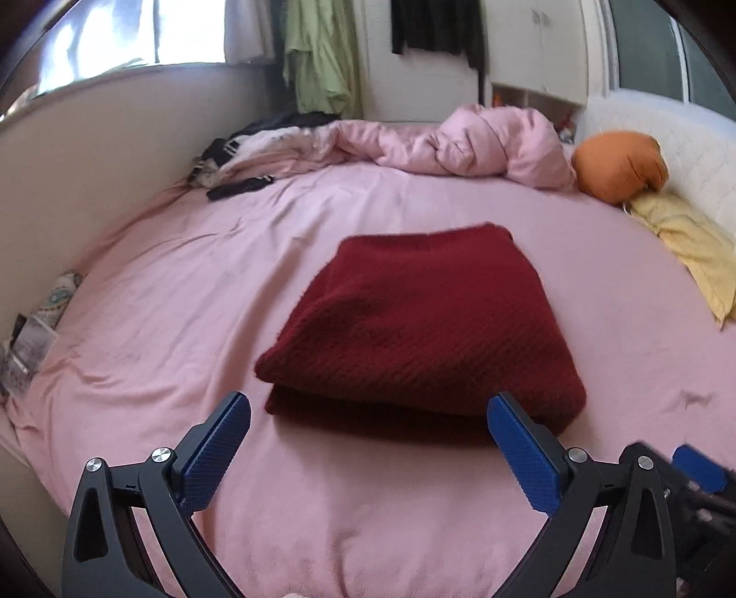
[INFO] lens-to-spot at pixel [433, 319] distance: 225 millimetres
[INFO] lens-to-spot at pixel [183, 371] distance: 272 millimetres
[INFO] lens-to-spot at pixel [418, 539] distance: 151 millimetres
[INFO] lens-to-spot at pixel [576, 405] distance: 175 millimetres
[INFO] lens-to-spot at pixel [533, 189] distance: 678 millimetres
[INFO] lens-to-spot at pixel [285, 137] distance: 850 millimetres
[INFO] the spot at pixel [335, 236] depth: 491 millimetres
